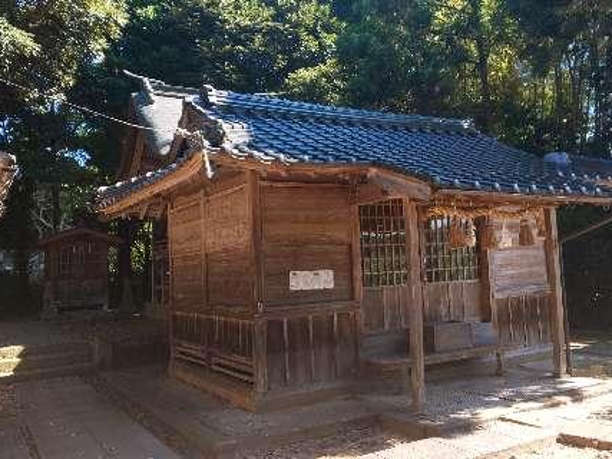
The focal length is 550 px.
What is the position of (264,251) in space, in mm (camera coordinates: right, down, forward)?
(-534, 285, 7087)

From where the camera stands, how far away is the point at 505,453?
5.40 metres

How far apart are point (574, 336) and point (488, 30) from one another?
10525mm

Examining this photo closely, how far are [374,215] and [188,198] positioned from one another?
3.15 meters

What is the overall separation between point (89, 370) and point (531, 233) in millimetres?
8563

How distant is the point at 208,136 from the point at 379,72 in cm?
1486

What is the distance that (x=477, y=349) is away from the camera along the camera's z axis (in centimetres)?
786

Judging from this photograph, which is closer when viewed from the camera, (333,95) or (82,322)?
(82,322)

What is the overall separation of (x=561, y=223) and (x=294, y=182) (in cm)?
1095

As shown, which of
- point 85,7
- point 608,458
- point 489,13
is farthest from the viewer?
point 489,13

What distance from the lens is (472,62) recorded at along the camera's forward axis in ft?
63.6

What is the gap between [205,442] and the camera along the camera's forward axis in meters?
5.99

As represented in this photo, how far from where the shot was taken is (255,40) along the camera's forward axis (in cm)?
2455

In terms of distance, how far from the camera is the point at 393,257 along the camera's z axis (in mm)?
8209

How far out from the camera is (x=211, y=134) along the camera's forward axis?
6.10 meters

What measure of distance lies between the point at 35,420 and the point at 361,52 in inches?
670

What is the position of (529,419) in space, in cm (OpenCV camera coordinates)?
(262, 223, 642)

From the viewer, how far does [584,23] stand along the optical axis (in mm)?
14209

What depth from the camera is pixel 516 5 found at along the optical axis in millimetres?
15260

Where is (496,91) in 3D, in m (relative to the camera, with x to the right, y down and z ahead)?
(6.91, -5.02, 19.86)

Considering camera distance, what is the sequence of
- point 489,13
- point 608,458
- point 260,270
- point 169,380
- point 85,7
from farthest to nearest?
point 489,13
point 85,7
point 169,380
point 260,270
point 608,458

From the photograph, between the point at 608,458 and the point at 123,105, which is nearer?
the point at 608,458

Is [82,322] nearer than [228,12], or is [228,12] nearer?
[82,322]
